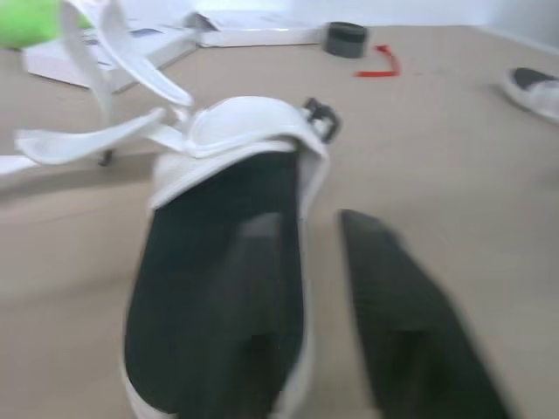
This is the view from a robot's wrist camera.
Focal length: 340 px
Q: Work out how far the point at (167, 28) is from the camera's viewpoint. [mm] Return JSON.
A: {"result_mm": 439}
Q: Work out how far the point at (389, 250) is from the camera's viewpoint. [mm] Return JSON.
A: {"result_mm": 74}
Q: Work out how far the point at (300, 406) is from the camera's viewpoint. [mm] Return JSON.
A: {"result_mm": 142}
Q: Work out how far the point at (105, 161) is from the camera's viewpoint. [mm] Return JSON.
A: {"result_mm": 240}
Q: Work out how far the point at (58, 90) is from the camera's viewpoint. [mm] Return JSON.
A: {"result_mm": 324}
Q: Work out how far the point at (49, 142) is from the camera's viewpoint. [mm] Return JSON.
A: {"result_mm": 199}
